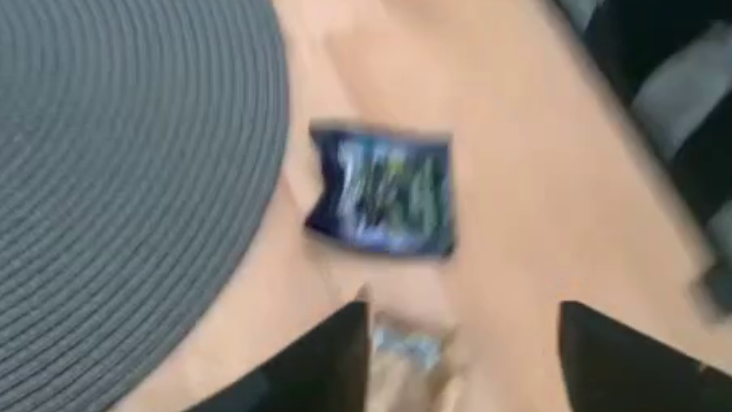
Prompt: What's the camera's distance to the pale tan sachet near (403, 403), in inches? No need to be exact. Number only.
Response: 8

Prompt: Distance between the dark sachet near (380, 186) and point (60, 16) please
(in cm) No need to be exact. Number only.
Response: 17

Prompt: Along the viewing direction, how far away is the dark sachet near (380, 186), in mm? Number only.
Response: 244

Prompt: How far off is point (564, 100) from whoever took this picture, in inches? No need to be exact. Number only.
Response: 12

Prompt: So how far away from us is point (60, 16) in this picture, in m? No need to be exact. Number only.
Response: 0.26

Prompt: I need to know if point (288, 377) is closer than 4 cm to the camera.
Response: no

